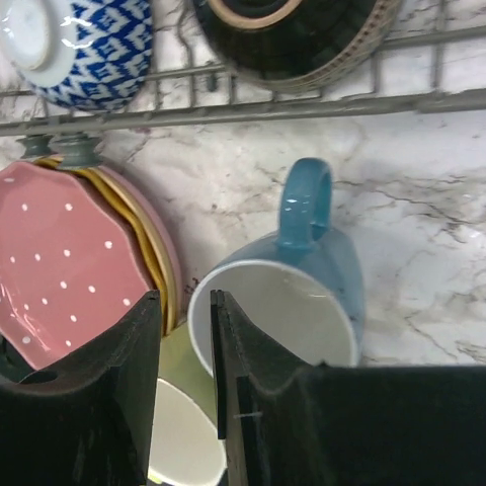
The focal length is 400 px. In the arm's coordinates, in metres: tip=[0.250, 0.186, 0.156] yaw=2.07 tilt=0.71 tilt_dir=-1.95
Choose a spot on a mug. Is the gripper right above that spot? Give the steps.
Mug: pixel (282, 265)
Going straight down, the gripper lands at: (230, 264)
Error right in the image ≈ 0.024 m
Error up in the image ≈ 0.004 m
Image right, in the arm's axes = (cos(yaw), sin(yaw)) = (cos(2.07), sin(2.07)) = (-0.479, 0.878)
Image up, in the arm's axes = (-sin(yaw), cos(yaw)) = (-0.878, -0.479)
Move = error right × image right + error up × image up = 0.024 × (-0.479, 0.878) + 0.004 × (-0.878, -0.479) = (-0.015, 0.019) m
Goal = tip + move = (0.250, 0.186) + (-0.015, 0.019) = (0.235, 0.205) m
Distance to move = √((-0.015)² + 0.019²) = 0.024 m
Lined up (within 0.02 m)? 0.024 ≥ 0.02, so no
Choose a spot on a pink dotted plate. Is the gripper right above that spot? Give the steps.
Pink dotted plate: pixel (60, 272)
Going straight down, the gripper lands at: (230, 264)
Error right in the image ≈ -0.183 m
Error up in the image ≈ -0.062 m
Image right, in the arm's axes = (cos(yaw), sin(yaw)) = (cos(2.07), sin(2.07)) = (-0.479, 0.878)
Image up, in the arm's axes = (-sin(yaw), cos(yaw)) = (-0.878, -0.479)
Move = error right × image right + error up × image up = -0.183 × (-0.479, 0.878) + (-0.062) × (-0.878, -0.479) = (0.142, -0.131) m
Goal = tip + move = (0.250, 0.186) + (0.142, -0.131) = (0.392, 0.055) m
Distance to move = √(0.142² + (-0.131)²) = 0.193 m
Lined up (within 0.02 m)? 0.193 ≥ 0.02, so no
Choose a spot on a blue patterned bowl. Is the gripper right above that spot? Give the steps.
Blue patterned bowl: pixel (80, 51)
Going straight down, the gripper lands at: (230, 264)
Error right in the image ≈ -0.123 m
Error up in the image ≈ 0.101 m
Image right, in the arm's axes = (cos(yaw), sin(yaw)) = (cos(2.07), sin(2.07)) = (-0.479, 0.878)
Image up, in the arm's axes = (-sin(yaw), cos(yaw)) = (-0.878, -0.479)
Move = error right × image right + error up × image up = -0.123 × (-0.479, 0.878) + 0.101 × (-0.878, -0.479) = (-0.030, -0.156) m
Goal = tip + move = (0.250, 0.186) + (-0.030, -0.156) = (0.220, 0.030) m
Distance to move = √((-0.030)² + (-0.156)²) = 0.159 m
Lined up (within 0.02 m)? 0.159 ≥ 0.02, so no
